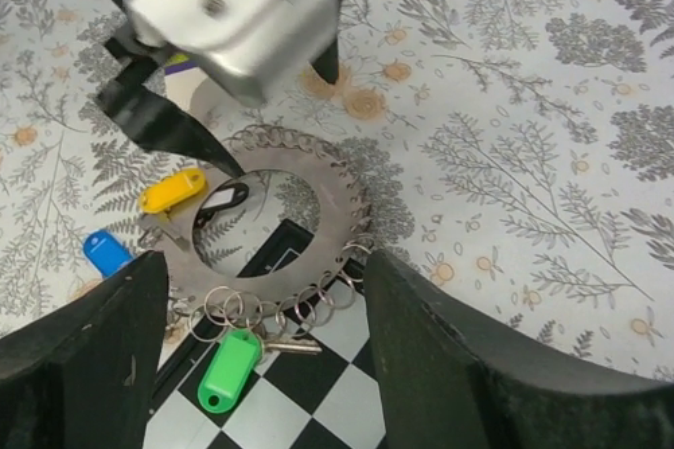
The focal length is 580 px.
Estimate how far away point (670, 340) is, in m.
0.316
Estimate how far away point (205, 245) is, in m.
0.400
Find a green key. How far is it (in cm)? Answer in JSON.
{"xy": [240, 348], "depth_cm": 32.8}
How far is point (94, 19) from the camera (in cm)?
53.8
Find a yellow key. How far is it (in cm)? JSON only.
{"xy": [180, 184], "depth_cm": 40.6}
